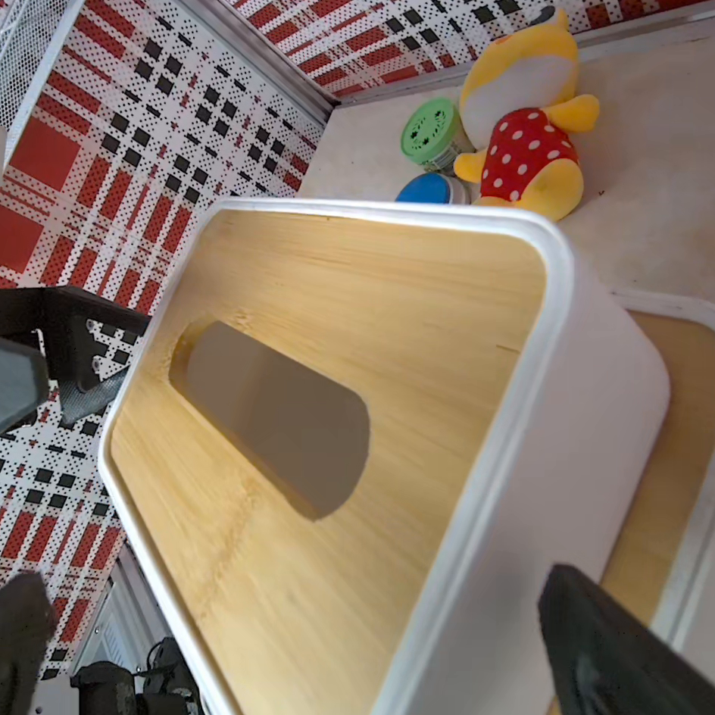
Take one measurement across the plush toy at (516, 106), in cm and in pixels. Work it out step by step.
Physical span ≈ 12.3 cm
Endpoints: (461, 95), (593, 122)
Apparent span = sqrt((593 - 461)^2 + (122 - 95)^2) = 135 px
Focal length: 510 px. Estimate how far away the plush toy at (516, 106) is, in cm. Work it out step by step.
Depth = focal length * physical span / apparent span = 510 * 12.3 / 135 = 46.5 cm
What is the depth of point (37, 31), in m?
0.625
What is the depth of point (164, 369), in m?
0.205
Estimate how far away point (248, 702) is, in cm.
11.1
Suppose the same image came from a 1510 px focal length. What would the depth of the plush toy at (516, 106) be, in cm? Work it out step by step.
Depth = focal length * physical span / apparent span = 1510 * 12.3 / 135 = 137.6 cm
